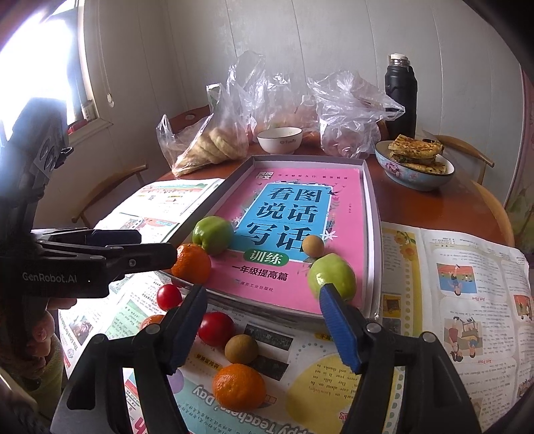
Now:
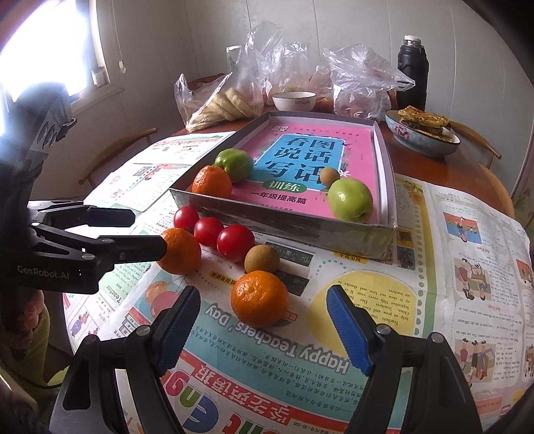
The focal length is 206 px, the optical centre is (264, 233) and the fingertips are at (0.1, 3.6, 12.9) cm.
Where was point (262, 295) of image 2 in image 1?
[239, 393]
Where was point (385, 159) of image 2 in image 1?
[374, 212]
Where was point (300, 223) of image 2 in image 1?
[276, 314]
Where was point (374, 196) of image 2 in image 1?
[360, 266]
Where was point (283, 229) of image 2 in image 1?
[262, 316]
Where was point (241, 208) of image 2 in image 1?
[220, 296]
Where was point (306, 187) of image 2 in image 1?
[288, 257]
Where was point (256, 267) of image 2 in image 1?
[234, 360]
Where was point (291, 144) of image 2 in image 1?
[275, 197]
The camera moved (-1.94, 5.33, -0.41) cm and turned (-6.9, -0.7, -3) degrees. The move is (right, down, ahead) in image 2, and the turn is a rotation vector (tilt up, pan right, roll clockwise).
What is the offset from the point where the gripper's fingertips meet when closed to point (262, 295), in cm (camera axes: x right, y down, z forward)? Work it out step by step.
Match in image 1: (239, 393)
Lens distortion: too large to triangulate
Depth by eye ≈ 12.1 cm
Right of the camera = (x - centre x) * depth / focal length = (262 - 264) * 12.1 / 206 = -0.1 cm
Down from the camera = (y - centre y) * depth / focal length = (295 - 233) * 12.1 / 206 = 3.6 cm
Offset = (right, down, depth) - fingertips = (-0.1, 3.6, 12.1) - (0.1, 3.6, 12.9) = (-0.2, 0.0, -0.8) cm
Would the fingertips close on that exact spot? yes
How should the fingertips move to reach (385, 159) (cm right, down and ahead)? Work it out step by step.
Match in image 1: (374, 212)
Lens distortion: too large to triangulate
Depth by eye ≈ 21.3 cm
Right of the camera ≈ 15.2 cm
Down from the camera ≈ -9.3 cm
Offset = (right, down, depth) - fingertips = (15.2, -9.3, 21.3) - (0.1, 3.6, 12.9) = (15.1, -12.9, 8.4) cm
Would the fingertips close on that exact spot? no
